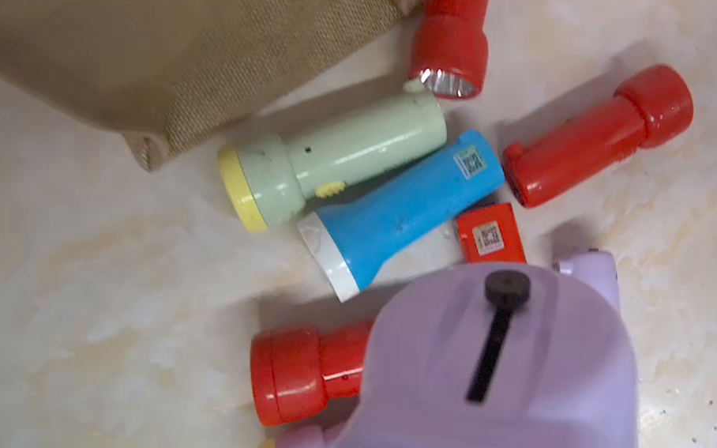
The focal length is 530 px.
> Depth reading at the spot at pixel x=317, y=366? No need to be exact. Say it as you would aloud.
Twenty-eight centimetres.
> I need the actual distance from the spot at pixel x=157, y=370 to the spot at pixel x=574, y=214, not the on-screen one. No need to be exact. Say it as you would aloud.
Twenty-six centimetres.
> Measure the spot at pixel x=317, y=366 to the spot at pixel x=249, y=46, straight line. No need to be exact. Say it as you would aloud.
Sixteen centimetres.
> Let me know whether the spot at pixel x=381, y=165 is farther from the camera than 40 centimetres. True or false?
False.
> So how far away from us is the spot at pixel x=320, y=50 in this picture? No need to be exact. Say it as you would aloud.
Thirty-two centimetres.
